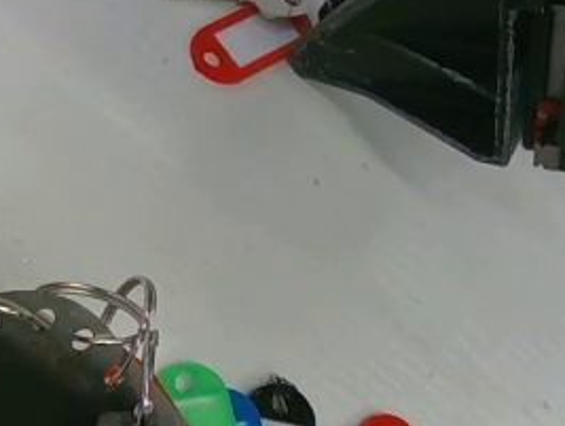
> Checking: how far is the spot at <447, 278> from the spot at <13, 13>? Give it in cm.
About 16.2 cm.
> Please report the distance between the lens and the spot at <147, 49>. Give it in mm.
About 265 mm.
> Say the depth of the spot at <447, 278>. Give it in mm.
Around 286 mm.
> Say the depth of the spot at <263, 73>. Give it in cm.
28.3 cm.
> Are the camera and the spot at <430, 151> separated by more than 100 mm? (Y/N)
Y
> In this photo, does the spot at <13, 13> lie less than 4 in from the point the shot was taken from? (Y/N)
N
